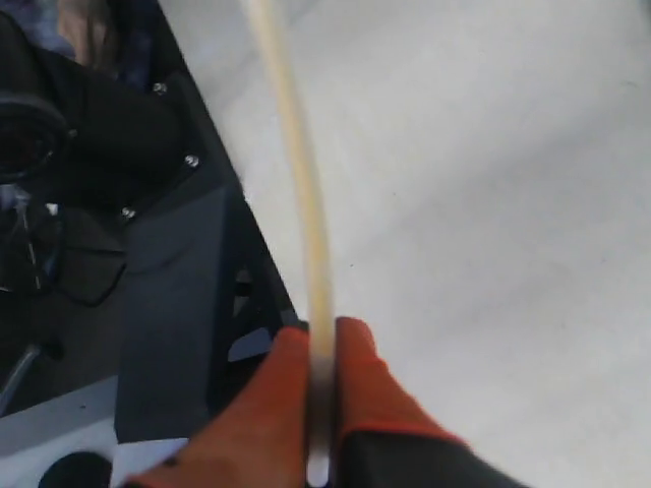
[request] whats closer to the camera the spot at pixel 131,298 or the spot at pixel 522,180
Reply in plain English.
[reply] The closer one is the spot at pixel 522,180.
[request] whats closer to the camera the spot at pixel 136,101 or the spot at pixel 478,236
Reply in plain English.
[reply] The closer one is the spot at pixel 478,236.
[request] how far away is the spot at pixel 382,351 from the spot at pixel 131,298
No need to be exact. Reply in plain English.
[reply] 22 cm
[request] What distance is the spot at pixel 436,169 from the camera at? No need to be exact. Reply in plain English.
[reply] The camera is 31 cm from the spot at pixel 436,169.
